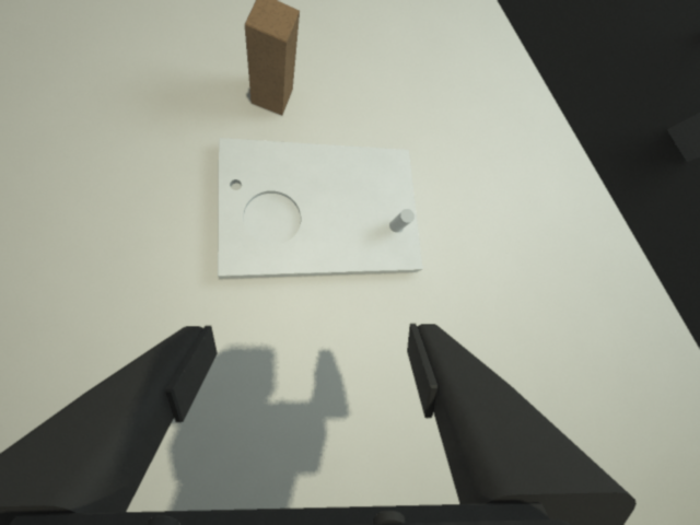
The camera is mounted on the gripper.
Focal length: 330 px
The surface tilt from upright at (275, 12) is 90°.
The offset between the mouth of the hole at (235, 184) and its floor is 0.3 in.
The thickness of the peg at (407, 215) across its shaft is 0.5 in.
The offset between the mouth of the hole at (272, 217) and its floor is 0.2 in.
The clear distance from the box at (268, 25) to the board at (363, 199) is 1.4 in.
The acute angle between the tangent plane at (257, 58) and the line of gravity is 0°.
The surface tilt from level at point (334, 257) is 0°.
